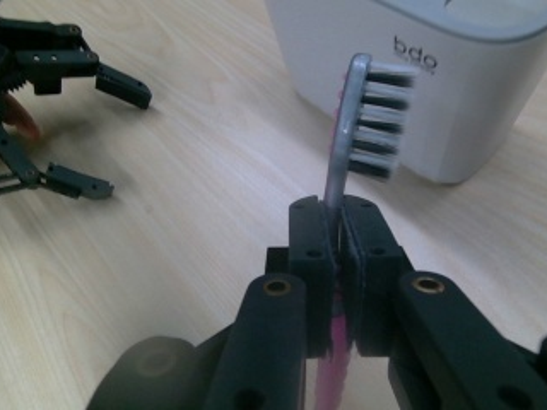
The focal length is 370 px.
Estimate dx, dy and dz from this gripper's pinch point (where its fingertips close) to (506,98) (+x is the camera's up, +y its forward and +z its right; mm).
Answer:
(50, 32, 78)

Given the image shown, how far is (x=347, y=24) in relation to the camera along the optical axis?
0.160 m

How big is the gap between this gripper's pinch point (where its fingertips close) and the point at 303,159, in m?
0.139

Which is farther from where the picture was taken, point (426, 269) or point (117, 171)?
point (117, 171)

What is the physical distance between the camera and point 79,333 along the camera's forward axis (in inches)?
9.12

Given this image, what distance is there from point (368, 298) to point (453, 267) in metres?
0.142

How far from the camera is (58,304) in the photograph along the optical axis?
0.800ft

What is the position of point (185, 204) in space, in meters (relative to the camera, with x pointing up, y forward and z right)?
(0.001, 0.255, -0.059)

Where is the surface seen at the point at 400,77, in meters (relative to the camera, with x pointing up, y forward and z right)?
(0.032, 0.093, 0.033)

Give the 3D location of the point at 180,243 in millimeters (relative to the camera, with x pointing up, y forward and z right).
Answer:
(-25, 242, -59)

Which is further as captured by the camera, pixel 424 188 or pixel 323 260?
pixel 424 188

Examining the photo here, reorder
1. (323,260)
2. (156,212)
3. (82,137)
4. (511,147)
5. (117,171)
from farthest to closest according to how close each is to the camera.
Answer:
(82,137), (117,171), (156,212), (511,147), (323,260)

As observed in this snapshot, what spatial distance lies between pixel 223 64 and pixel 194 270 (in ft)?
0.562

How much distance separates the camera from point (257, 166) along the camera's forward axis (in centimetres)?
25.3

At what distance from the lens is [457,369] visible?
0.158ft

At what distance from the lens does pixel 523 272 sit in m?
0.184

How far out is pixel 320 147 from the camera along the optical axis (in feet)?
0.809

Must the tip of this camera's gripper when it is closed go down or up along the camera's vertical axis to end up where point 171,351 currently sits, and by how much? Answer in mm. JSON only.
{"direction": "down", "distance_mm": 16}

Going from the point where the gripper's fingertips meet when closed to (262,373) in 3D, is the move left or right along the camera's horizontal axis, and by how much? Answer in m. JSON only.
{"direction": "left", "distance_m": 0.017}

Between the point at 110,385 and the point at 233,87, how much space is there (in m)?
0.263

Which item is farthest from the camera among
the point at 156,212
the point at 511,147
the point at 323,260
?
the point at 156,212

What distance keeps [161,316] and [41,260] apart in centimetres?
10.4

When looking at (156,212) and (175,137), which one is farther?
(175,137)

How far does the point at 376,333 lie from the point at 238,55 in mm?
275

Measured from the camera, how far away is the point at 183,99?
29.8cm

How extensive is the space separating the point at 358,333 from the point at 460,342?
0.096 ft

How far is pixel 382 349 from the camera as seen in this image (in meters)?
0.079
